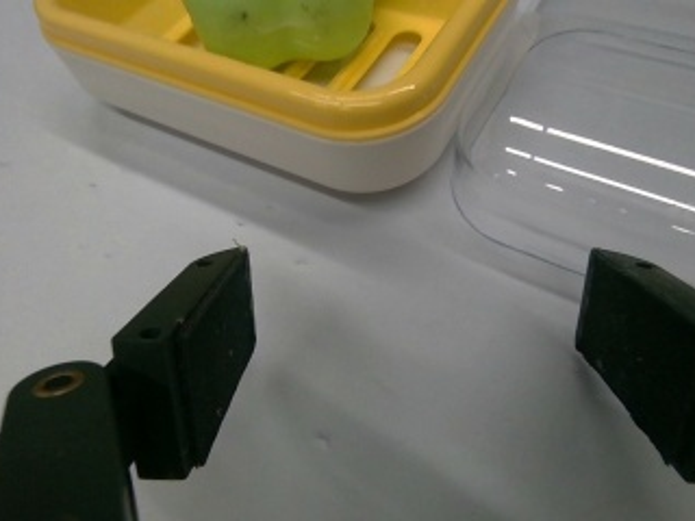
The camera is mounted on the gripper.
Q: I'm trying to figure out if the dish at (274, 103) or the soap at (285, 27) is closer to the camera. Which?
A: dish
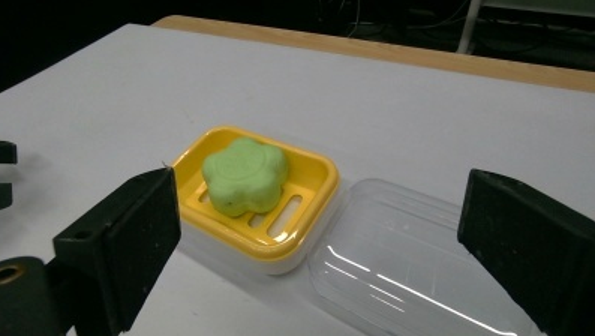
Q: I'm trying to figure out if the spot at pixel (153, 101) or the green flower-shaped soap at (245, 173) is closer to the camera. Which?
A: green flower-shaped soap at (245, 173)
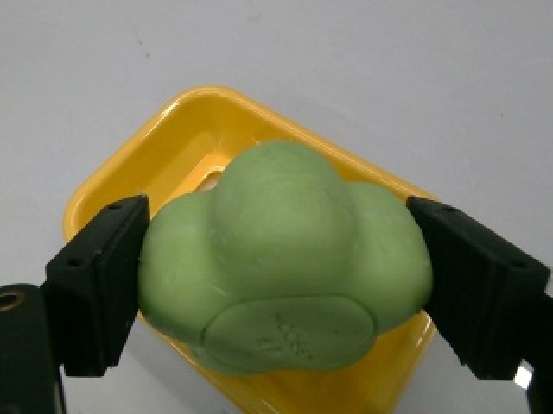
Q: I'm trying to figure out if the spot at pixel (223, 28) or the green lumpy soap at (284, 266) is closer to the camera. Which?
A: green lumpy soap at (284, 266)
